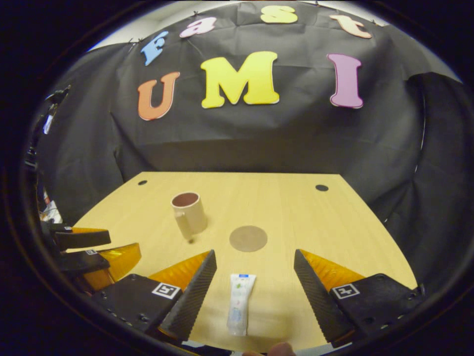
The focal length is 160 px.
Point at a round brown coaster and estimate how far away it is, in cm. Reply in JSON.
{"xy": [248, 238], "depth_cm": 35.3}
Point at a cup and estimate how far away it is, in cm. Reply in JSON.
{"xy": [189, 212], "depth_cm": 32.6}
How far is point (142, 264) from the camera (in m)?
0.242
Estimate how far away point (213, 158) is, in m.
0.732
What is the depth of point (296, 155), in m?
0.688
